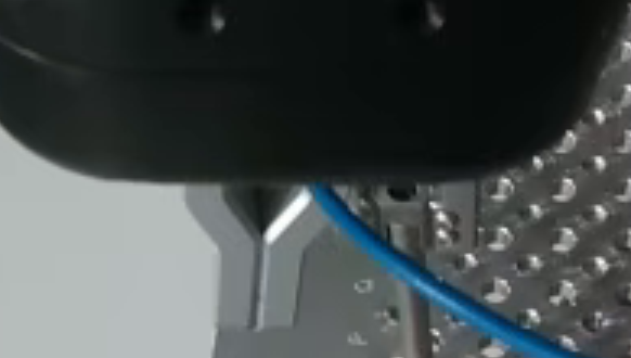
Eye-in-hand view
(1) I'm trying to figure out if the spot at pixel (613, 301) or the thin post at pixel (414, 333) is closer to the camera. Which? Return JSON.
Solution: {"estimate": "thin post at pixel (414, 333)"}
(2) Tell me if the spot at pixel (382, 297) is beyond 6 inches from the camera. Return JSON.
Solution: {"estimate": true}
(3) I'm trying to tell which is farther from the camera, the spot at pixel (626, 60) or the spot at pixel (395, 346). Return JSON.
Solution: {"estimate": "spot at pixel (626, 60)"}
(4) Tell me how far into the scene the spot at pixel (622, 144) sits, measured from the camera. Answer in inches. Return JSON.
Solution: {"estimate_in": 14.2}
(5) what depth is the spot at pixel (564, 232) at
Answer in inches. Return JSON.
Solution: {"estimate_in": 13.5}
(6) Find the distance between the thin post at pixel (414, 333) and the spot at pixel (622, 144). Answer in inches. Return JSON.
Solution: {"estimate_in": 5.1}
